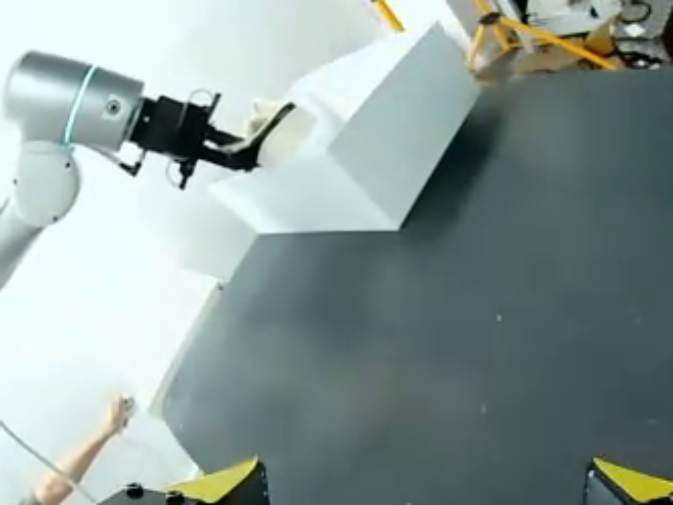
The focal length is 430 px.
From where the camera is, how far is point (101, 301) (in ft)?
4.621

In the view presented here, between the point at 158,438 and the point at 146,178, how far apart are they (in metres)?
0.995

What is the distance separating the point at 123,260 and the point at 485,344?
1.436m

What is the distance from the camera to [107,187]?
4.572 feet

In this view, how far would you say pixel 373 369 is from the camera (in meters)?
0.411

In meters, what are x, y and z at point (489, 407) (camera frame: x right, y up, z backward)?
(0.115, -0.118, -0.299)

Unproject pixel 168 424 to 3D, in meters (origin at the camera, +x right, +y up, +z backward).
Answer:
(-0.297, -0.273, -0.656)

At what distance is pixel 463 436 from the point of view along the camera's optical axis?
0.299m

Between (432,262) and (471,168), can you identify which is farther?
(471,168)

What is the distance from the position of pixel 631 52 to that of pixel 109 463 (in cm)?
262.3

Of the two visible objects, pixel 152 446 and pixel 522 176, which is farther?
pixel 152 446

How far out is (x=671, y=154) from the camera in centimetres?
31.9

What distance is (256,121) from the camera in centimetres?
59.2

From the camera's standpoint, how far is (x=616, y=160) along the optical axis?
1.192 ft

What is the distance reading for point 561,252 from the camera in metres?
0.344

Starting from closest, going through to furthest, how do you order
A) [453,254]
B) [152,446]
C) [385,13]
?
1. [453,254]
2. [385,13]
3. [152,446]

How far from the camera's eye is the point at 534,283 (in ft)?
1.127

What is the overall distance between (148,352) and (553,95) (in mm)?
1389

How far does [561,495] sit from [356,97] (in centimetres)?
76.1

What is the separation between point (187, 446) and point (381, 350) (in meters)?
0.362

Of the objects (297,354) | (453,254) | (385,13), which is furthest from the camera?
(385,13)

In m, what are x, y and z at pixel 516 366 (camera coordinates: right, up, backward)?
(0.138, -0.088, -0.306)

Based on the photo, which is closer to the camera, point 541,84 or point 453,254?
point 453,254
